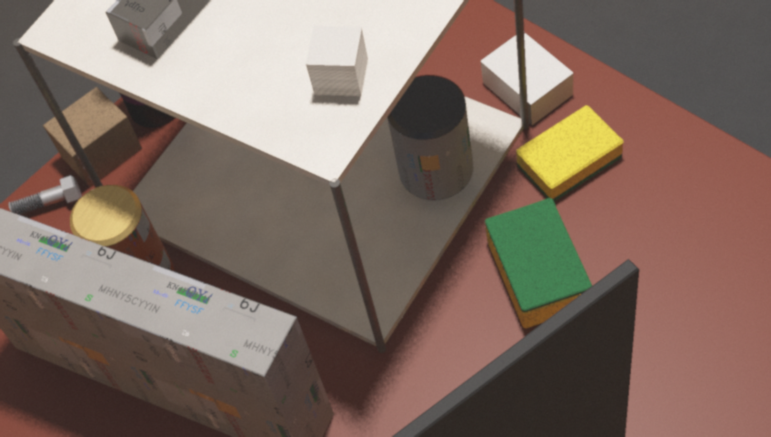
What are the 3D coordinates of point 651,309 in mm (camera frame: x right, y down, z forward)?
(243, 83, 1173)

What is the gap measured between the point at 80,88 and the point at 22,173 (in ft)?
0.672

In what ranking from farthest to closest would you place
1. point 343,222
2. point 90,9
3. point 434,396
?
point 434,396 > point 90,9 > point 343,222

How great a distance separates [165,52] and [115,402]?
347mm

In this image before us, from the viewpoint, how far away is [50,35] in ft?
3.504

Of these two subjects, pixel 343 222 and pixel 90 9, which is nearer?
pixel 343 222

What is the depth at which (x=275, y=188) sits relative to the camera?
1.287 m

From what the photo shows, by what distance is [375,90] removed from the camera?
0.995 meters

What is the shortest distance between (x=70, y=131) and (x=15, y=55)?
1.414 metres

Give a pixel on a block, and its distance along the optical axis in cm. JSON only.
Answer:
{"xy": [337, 60], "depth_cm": 96.6}

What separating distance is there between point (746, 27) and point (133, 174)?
1373 millimetres

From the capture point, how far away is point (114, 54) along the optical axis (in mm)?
1048

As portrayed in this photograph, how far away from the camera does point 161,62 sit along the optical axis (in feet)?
3.402

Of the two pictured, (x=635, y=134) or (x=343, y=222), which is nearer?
(x=343, y=222)

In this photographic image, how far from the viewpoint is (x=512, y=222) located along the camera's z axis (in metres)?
1.197

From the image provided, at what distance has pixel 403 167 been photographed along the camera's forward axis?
122.5cm

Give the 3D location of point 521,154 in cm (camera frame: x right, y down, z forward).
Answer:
(13.2, -6.2, 124.8)

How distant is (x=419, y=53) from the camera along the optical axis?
3.310 ft
